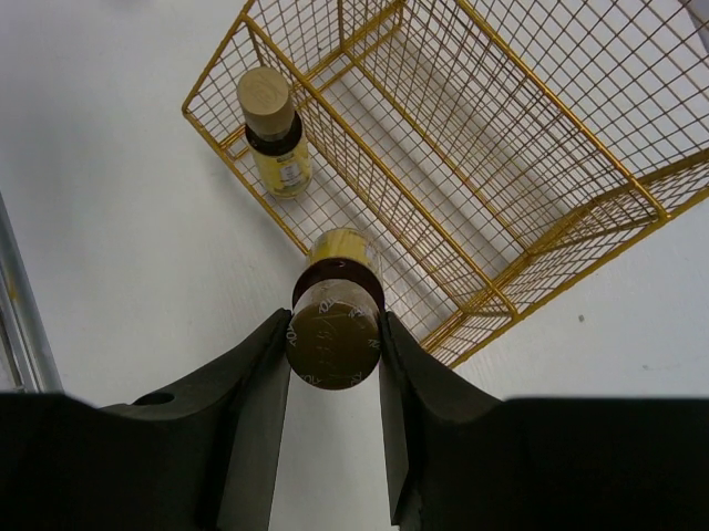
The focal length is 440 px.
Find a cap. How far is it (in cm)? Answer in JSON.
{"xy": [261, 91], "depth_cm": 23.0}
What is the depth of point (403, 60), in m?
0.421
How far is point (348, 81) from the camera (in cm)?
42.3
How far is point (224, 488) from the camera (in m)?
0.071
